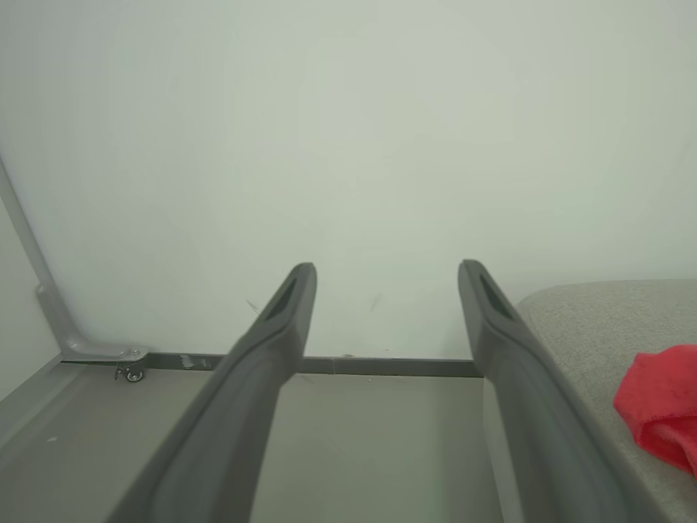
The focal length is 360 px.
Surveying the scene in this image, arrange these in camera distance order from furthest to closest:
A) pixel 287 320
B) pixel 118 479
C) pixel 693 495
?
pixel 118 479 → pixel 693 495 → pixel 287 320

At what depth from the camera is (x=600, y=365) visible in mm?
329

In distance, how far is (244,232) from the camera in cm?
75.3

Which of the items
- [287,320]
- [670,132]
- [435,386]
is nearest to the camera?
[287,320]

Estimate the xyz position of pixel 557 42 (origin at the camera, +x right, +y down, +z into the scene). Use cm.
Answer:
(30.8, -32.2, 52.5)

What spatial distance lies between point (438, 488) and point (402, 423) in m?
0.151

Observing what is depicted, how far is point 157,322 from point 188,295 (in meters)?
0.135

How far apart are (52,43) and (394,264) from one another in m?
0.737

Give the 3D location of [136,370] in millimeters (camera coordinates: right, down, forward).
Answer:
(-532, 275, 905)

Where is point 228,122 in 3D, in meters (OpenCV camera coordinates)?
(-0.211, -0.246, 0.669)

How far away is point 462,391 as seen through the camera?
78.8 centimetres

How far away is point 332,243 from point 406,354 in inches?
12.45

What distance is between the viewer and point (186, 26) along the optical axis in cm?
61.8

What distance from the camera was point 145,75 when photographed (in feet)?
2.174

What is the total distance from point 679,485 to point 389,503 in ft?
1.553

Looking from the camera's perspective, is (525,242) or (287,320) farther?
(525,242)

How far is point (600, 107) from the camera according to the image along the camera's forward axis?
0.546 metres

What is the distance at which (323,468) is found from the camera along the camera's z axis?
2.117 ft

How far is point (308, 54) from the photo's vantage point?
1.973ft

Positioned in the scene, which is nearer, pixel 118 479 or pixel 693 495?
pixel 693 495

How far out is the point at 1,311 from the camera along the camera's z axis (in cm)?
77.9

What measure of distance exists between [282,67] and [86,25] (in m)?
0.353

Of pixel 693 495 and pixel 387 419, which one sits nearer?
pixel 693 495
